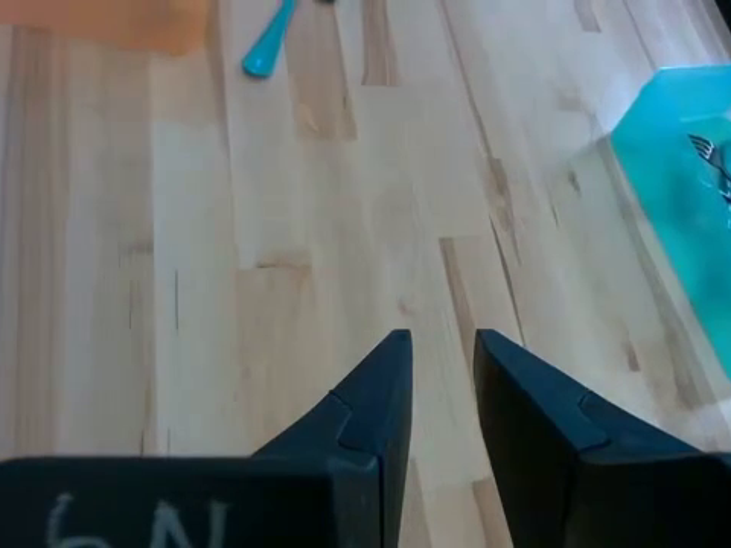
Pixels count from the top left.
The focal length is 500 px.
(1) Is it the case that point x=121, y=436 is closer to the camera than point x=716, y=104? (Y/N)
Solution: Y
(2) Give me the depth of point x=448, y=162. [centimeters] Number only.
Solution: 36.4
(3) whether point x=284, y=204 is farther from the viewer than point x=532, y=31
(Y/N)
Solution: N
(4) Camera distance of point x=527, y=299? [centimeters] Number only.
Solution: 33.6
